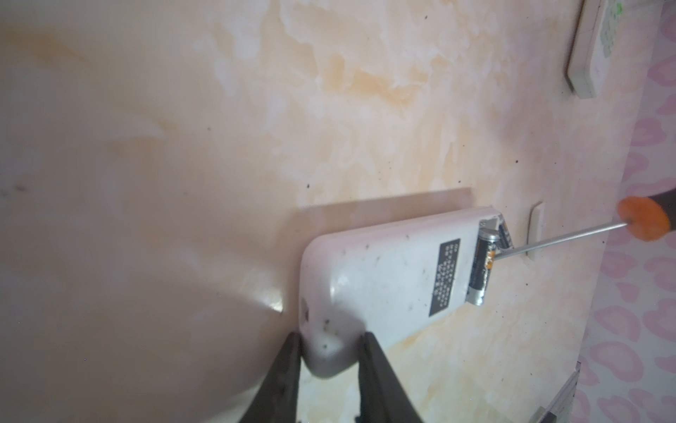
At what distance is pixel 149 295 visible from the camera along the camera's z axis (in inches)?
2.67

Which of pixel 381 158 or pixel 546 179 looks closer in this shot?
pixel 381 158

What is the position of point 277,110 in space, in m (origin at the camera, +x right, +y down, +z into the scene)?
(-0.017, -0.032, 0.080)

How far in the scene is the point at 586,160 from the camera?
0.985ft

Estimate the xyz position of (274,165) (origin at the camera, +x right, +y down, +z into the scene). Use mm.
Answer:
(-19, -15, 82)

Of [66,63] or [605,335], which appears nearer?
[66,63]

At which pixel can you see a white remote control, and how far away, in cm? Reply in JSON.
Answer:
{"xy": [384, 279], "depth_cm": 9.4}

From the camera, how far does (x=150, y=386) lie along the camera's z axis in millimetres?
71

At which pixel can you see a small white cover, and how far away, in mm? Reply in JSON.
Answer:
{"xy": [534, 231], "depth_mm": 221}

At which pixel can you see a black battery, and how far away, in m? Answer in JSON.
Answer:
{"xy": [482, 267], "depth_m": 0.134}

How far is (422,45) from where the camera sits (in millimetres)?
112

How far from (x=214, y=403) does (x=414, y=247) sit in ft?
0.303

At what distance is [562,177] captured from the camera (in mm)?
256

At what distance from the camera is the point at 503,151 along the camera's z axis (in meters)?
0.172

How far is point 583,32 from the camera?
20.3cm

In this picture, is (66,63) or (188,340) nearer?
(66,63)

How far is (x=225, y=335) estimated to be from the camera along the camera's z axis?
81 millimetres

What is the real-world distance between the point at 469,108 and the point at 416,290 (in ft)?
0.351

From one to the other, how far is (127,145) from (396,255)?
92 millimetres

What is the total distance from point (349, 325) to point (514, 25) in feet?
0.666
